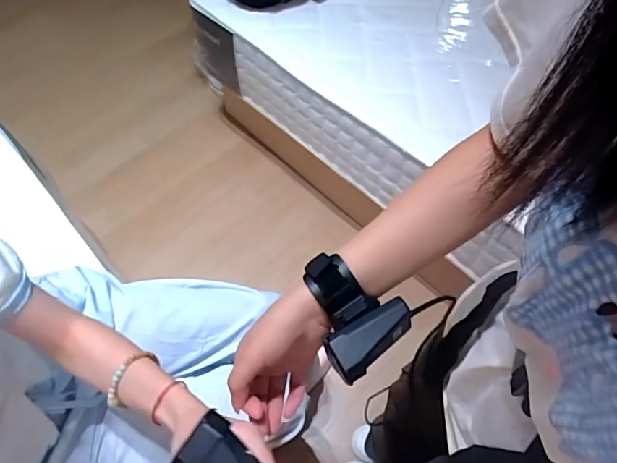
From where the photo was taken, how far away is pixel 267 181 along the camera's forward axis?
1510 millimetres

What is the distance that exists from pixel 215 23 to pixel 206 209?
52.8 centimetres

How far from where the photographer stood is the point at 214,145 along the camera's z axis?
155.9 centimetres

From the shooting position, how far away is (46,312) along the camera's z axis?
508 millimetres

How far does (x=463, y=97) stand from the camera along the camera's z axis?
1.101m

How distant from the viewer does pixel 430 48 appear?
3.633ft

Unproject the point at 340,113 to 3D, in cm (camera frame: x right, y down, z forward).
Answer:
(7.3, -26.9, 106.5)

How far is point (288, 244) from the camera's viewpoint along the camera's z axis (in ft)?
4.693

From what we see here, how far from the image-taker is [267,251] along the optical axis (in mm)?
1419

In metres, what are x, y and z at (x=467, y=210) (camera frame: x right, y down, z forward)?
(0.125, -0.017, 0.370)

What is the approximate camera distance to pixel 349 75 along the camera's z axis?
43.17 inches

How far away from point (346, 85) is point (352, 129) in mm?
112

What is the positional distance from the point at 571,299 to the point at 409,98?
0.924m

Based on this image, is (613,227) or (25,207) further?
(25,207)

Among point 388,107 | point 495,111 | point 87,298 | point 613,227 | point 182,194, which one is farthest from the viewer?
point 182,194

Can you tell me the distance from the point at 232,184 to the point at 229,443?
48.56 inches

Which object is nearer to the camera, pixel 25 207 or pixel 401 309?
pixel 401 309

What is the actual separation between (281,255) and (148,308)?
26.45 inches

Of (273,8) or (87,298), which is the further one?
(273,8)

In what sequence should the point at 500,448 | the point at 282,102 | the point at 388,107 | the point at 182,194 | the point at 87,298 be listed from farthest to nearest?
1. the point at 182,194
2. the point at 282,102
3. the point at 388,107
4. the point at 87,298
5. the point at 500,448

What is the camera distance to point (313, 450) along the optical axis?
46.40 inches

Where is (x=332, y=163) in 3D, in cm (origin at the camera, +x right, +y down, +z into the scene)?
(6.3, -17.7, 122.4)

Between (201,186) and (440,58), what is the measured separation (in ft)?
2.608
